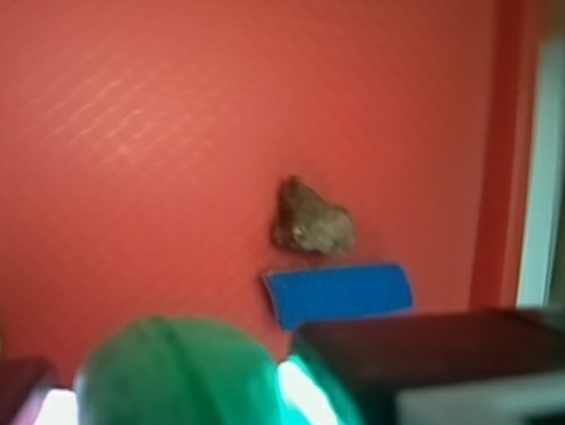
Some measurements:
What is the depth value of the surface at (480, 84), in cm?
29.9cm
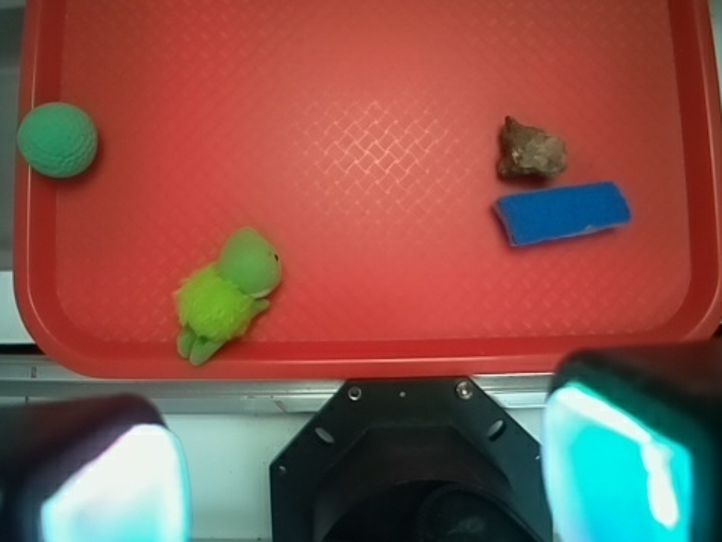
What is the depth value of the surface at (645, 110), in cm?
29.3cm
